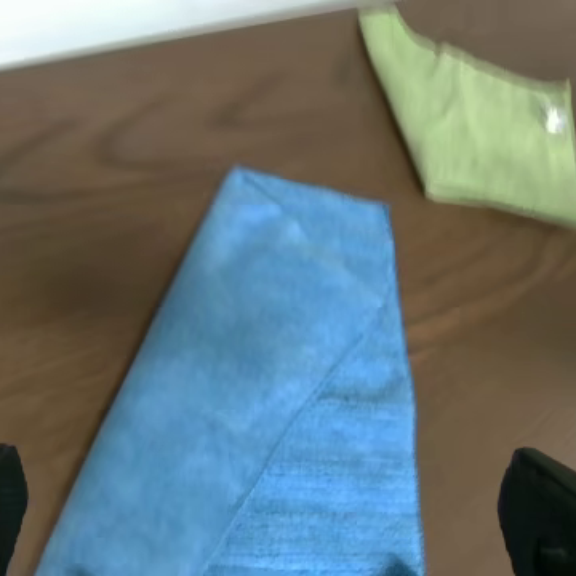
<question>How far forward until the jaws are level with the lime-green cloth at (495, 151)? (in centimeters)</question>
<answer>39.4</answer>
<question>Is the lime-green cloth at (495, 151) leftward or rightward of the gripper?</question>
<answer>right</answer>
